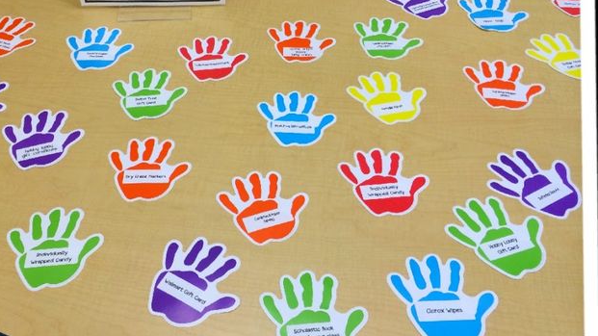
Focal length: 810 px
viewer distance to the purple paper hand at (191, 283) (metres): 1.001
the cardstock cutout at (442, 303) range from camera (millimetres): 983
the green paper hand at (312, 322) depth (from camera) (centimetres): 96.7
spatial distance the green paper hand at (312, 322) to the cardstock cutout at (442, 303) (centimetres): 16.0
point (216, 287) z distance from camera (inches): 39.3
